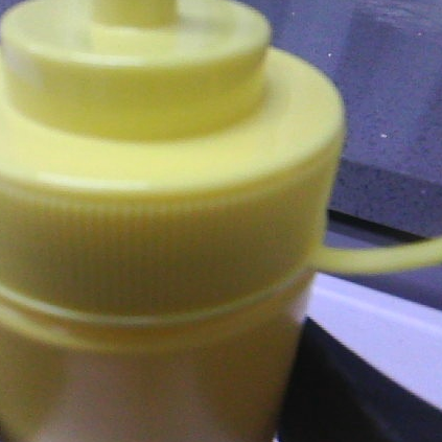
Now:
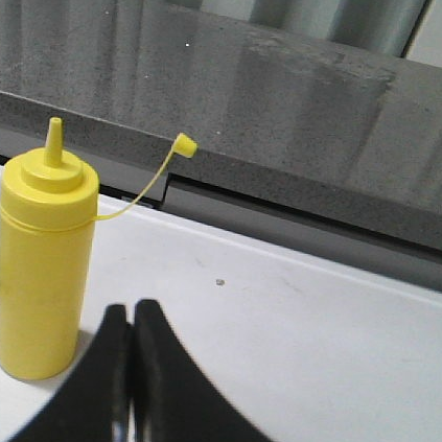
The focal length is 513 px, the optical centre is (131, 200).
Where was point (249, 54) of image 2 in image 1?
[380, 26]
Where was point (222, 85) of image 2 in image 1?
[359, 64]
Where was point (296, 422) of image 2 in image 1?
out of view
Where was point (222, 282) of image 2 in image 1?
hidden
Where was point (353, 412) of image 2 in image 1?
out of view
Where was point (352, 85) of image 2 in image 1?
out of view
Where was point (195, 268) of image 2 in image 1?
hidden
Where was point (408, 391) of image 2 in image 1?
out of view
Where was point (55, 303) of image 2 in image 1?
out of view
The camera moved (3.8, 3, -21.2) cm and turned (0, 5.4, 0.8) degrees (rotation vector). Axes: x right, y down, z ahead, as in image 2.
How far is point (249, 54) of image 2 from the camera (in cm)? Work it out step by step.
Match in image 1: (380, 26)
Lens distortion: small
Without the rotation = (380, 26) rotated by (0, -5.4, -0.8) degrees = (320, 30)
Disparity in x = 320 − 249 = 71 px
Pixels from centre = 320 − 131 = 189 px
Depth = (focal length × move right − pixels from centre × move ahead) ÷ disparity = (513 × 3.8 − 189 × (-21.2)) ÷ 71 = (1949.4 − (-4006.8)) ÷ 71 = 5956.2 ÷ 71 = 83.9 cm
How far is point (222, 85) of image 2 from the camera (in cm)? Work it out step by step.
Match in image 1: (359, 64)
Lens distortion: small
Without the rotation = (359, 64) rotated by (0, -5.4, -0.8) degrees = (301, 66)
Disparity in x = 301 − 222 = 79 px
Pixels from centre = 301 − 131 = 170 px
Depth = (focal length × move right − pixels from centre × move ahead) ÷ disparity = (513 × 3.8 − 170 × (-21.2)) ÷ 79 = (1949.4 − (-3604)) ÷ 79 = 5553.4 ÷ 79 = 70.3 cm
